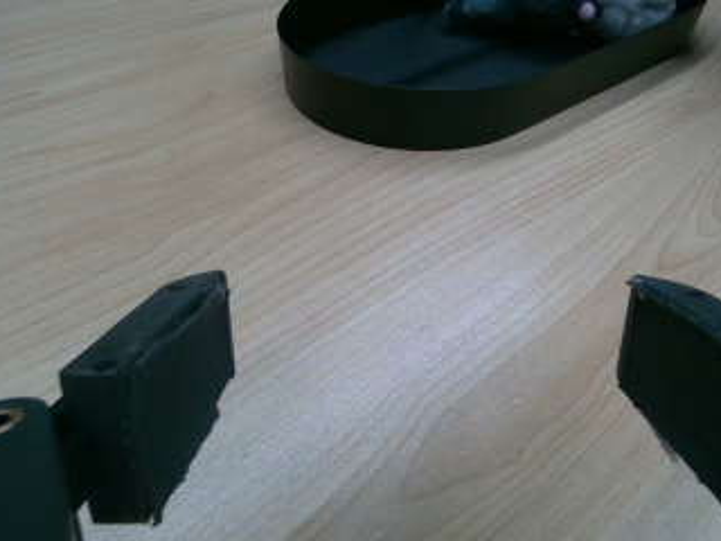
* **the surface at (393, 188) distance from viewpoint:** 21.5 centimetres.
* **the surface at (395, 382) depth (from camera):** 15.1 centimetres.
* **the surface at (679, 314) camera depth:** 7.6 centimetres.
